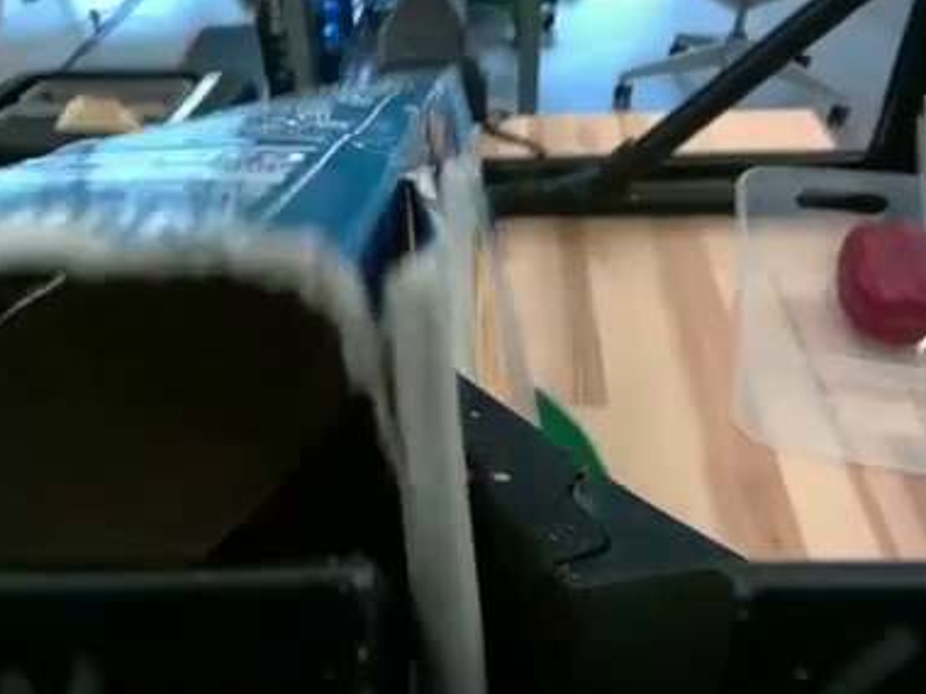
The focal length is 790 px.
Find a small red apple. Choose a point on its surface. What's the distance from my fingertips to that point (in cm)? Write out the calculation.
Where the fingertips would meet: at (420, 406), depth ≈ 11.0 cm
Small red apple: at (893, 256), depth ≈ 50.2 cm
Ahead = object depth − fingertip depth = 50.2 − 11.0 = 39.2 cm
Right of the fingertips ≈ 34.1 cm
Down from the fingertips ≈ -2.7 cm
Total distance = √(ahead² + right² + down²) = √(39.2² + 34.1² + (-2.7)²) = 52.0 cm
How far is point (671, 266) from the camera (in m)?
0.608
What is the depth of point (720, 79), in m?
0.597
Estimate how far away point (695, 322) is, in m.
0.556
